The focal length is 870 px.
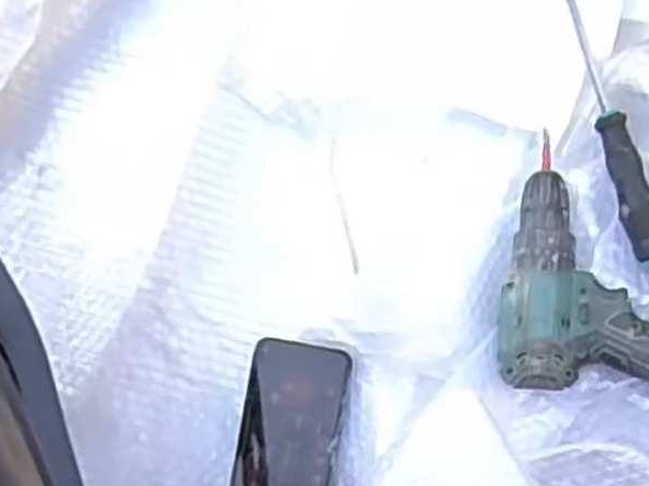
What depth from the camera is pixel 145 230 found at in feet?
2.391

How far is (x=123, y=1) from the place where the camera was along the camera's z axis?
0.791m

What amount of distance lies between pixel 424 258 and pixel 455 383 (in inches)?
4.72

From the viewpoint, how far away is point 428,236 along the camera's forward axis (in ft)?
2.264

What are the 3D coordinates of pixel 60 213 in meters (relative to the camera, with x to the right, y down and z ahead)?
(-0.202, -0.018, 0.760)

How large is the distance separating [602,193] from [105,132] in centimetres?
39.9

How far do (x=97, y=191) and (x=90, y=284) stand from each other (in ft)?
0.249

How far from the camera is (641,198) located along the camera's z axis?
2.057 ft

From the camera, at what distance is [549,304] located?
60.4cm

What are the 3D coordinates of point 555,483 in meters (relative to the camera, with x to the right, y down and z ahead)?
(0.175, 0.183, 0.627)

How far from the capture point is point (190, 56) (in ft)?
2.478

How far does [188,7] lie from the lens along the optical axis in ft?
2.531

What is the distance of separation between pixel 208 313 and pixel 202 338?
0.020 m

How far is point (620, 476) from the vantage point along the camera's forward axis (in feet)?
1.991

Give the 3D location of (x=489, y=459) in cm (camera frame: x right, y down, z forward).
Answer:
(11.4, 14.9, 57.8)

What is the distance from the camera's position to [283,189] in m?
0.720

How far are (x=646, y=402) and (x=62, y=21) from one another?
0.561 metres
